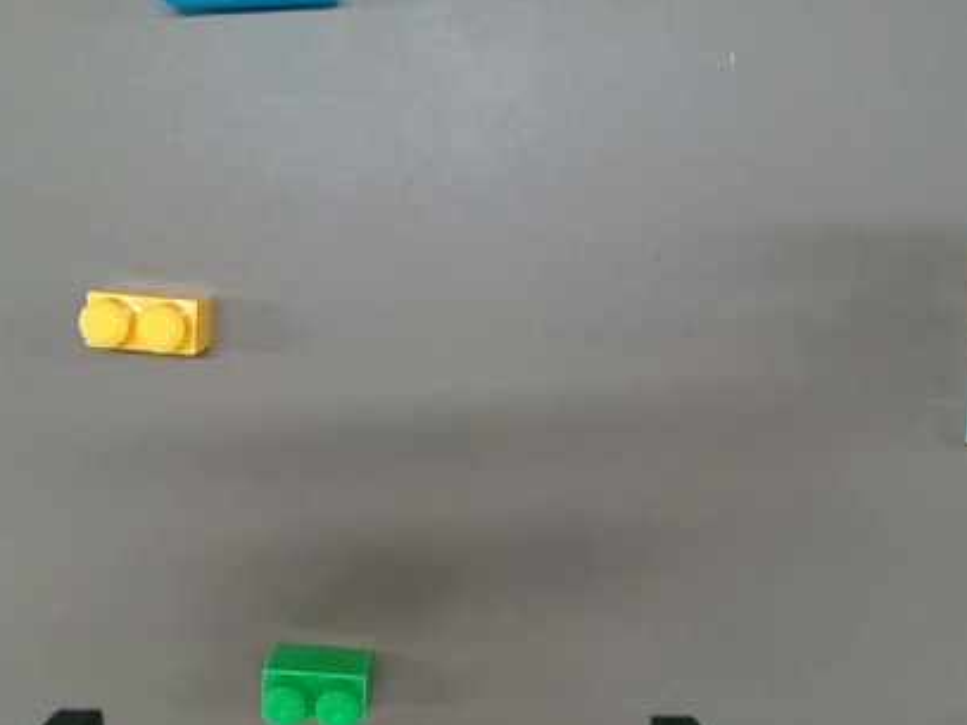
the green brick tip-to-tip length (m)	0.065
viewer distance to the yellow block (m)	0.509
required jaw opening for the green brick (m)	0.043
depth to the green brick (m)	0.559
